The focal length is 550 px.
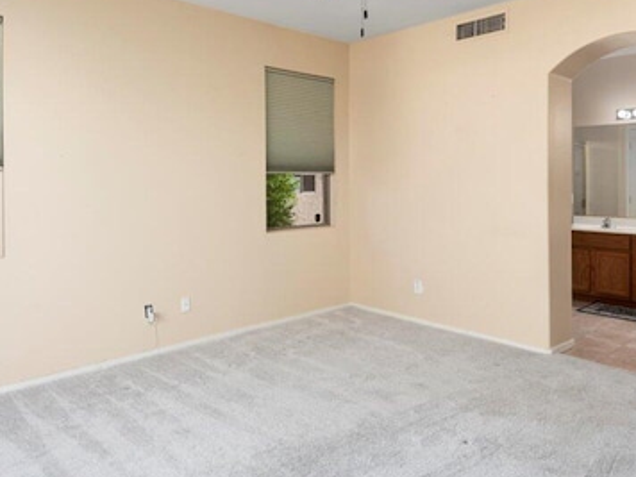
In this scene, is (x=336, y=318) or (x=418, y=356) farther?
(x=336, y=318)

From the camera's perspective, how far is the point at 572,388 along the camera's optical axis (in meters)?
3.61

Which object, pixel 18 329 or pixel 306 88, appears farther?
pixel 306 88

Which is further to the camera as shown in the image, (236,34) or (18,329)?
(236,34)

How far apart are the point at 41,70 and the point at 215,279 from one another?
2.07 m

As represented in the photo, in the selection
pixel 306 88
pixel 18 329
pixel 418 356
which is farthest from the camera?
pixel 306 88

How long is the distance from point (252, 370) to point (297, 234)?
1648 mm

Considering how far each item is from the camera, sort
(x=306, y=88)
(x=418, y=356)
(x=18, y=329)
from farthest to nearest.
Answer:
(x=306, y=88) > (x=418, y=356) > (x=18, y=329)

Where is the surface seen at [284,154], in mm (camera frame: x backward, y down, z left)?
(-5126, -804, 314)

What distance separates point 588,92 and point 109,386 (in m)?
5.76

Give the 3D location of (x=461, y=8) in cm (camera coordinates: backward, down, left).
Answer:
(-438, -192, -119)

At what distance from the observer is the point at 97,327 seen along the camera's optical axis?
398 cm

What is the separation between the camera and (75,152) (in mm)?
3755

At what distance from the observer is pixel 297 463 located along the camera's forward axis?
272cm

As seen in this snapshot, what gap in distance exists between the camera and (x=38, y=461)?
274 centimetres

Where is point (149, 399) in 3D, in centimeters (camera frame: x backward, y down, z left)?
(-348, 97, 104)

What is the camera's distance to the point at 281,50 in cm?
496

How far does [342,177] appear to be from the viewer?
18.6 ft

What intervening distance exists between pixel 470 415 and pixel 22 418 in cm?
253

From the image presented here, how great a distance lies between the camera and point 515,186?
438 cm

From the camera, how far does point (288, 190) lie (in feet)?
17.9

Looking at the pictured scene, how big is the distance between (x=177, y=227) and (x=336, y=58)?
2.46 meters

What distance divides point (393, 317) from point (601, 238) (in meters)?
2.41
